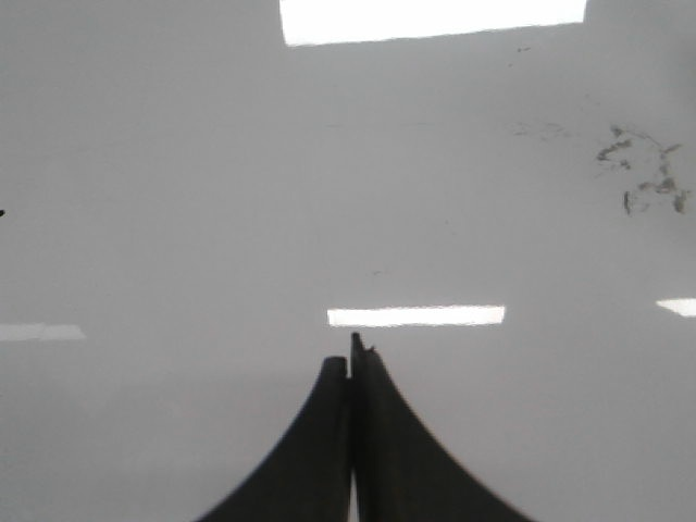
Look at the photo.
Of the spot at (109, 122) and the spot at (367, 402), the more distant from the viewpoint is the spot at (109, 122).
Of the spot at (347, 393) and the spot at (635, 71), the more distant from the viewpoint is the spot at (635, 71).
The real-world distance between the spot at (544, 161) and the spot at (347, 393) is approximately 27.4 cm.
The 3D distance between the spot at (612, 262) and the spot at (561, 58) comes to 13.1 cm.
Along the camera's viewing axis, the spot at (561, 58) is 33.7 cm out.
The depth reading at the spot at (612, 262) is 31.6 cm.
